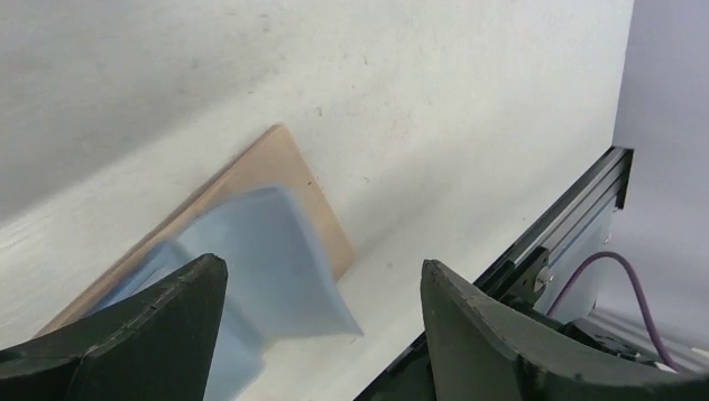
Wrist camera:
> In this image, which is closer: the spot at pixel (x=226, y=309) or the spot at pixel (x=3, y=242)?
the spot at pixel (x=3, y=242)
> What is the distance between the camera and the spot at pixel (x=26, y=171)? Roughly is fine.
Its depth is about 16 cm.
> Of the spot at pixel (x=365, y=30) and the spot at pixel (x=415, y=373), which one is farther from the camera?
The spot at pixel (x=415, y=373) is further.
> How much distance lies between the spot at pixel (x=3, y=242) and the spot at pixel (x=26, y=171), point to point? Roughly is fine.
I'd say 3 cm.
> How far is the spot at pixel (x=310, y=276) from me, looking through this camera? Roughly is fine.
Close to 27 cm.
